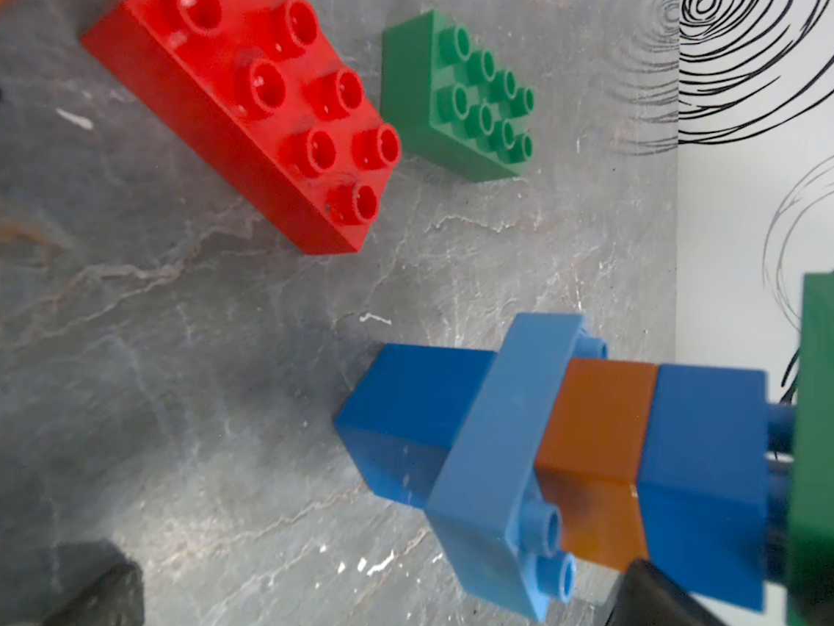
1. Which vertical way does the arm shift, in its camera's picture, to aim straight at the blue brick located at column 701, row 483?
up
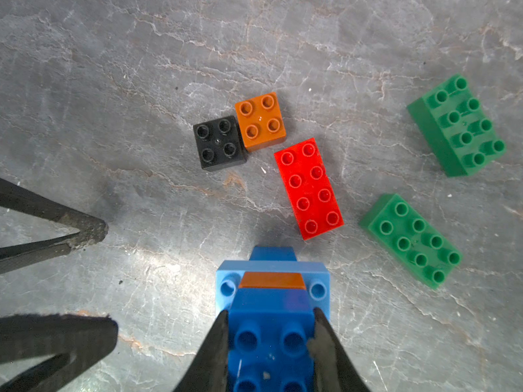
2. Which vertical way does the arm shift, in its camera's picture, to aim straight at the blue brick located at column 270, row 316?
up
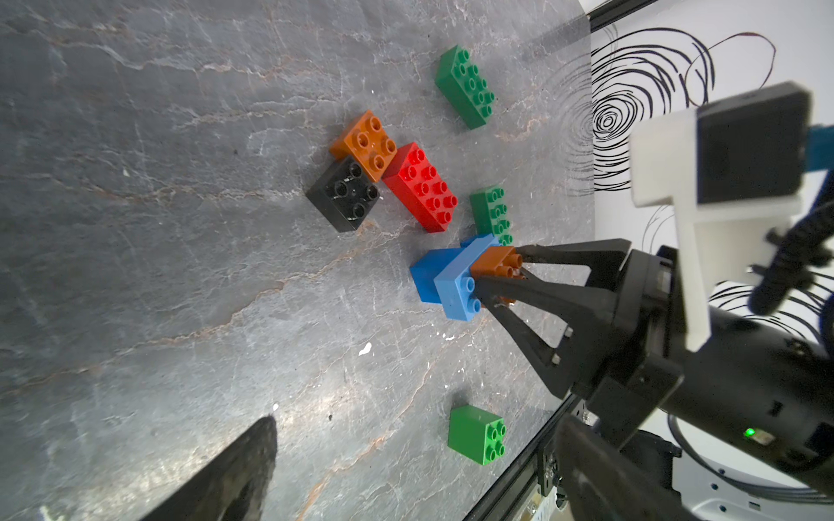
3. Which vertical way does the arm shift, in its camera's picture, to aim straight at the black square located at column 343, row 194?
up
